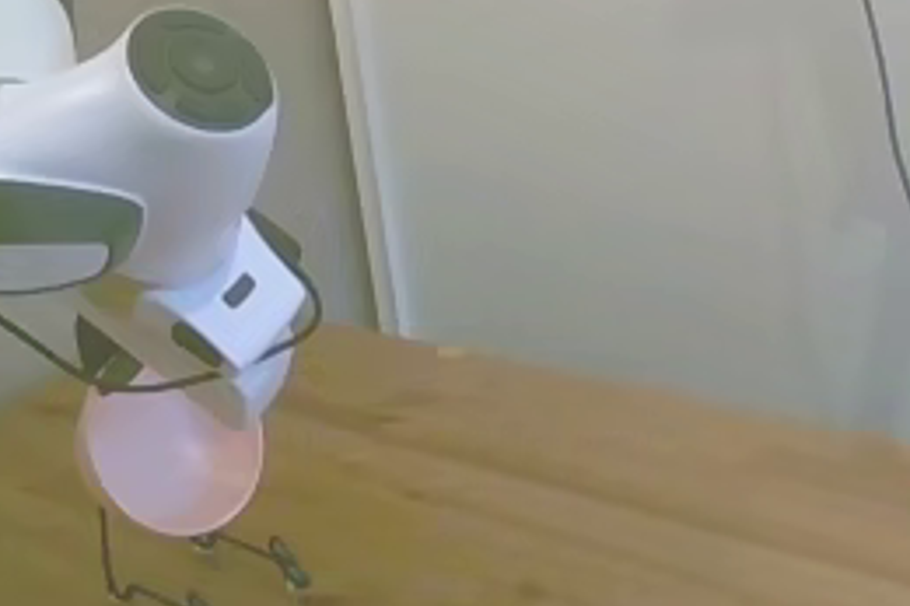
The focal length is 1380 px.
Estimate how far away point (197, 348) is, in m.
0.714
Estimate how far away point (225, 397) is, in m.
0.763
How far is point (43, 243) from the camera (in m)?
0.599
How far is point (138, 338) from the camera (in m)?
0.776
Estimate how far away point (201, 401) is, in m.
0.782
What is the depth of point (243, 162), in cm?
62.2
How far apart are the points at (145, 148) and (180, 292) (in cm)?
12.3
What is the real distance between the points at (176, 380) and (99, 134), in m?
0.230
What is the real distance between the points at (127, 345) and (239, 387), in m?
0.091
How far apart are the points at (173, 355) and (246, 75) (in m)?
0.215
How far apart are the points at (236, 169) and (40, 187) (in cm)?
8.6
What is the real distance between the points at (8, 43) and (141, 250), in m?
0.116
